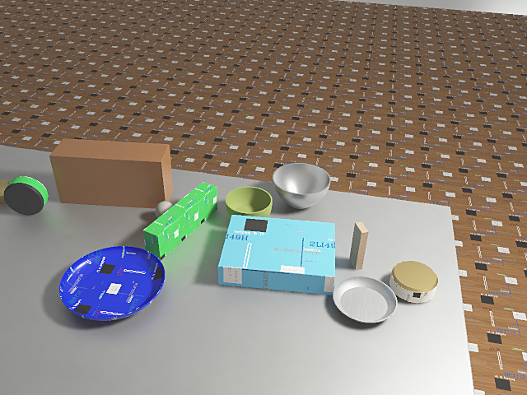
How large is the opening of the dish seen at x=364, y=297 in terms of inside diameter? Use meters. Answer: approximately 0.111 m
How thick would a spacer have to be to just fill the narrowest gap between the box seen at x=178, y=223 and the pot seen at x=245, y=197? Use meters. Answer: approximately 0.026 m
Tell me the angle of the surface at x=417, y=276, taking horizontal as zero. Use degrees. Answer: approximately 0°
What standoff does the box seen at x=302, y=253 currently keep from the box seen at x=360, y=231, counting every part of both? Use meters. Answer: approximately 0.033 m
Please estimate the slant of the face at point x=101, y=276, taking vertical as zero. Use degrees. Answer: approximately 90°
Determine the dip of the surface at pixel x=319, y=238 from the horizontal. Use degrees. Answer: approximately 0°
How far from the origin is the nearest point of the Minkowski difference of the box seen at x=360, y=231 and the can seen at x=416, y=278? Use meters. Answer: approximately 0.058 m
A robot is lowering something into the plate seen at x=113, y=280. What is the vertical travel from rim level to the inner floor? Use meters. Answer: approximately 0.022 m
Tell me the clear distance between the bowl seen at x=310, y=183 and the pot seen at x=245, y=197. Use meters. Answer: approximately 0.019 m
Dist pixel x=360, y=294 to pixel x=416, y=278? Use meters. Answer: approximately 0.107 m
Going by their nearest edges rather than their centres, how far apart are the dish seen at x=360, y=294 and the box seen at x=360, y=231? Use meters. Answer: approximately 0.035 m
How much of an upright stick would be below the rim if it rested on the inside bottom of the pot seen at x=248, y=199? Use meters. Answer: approximately 0.044 m
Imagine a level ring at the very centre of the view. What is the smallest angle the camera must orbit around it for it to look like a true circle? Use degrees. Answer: approximately 55°
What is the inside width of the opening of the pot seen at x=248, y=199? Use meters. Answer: approximately 0.096 m
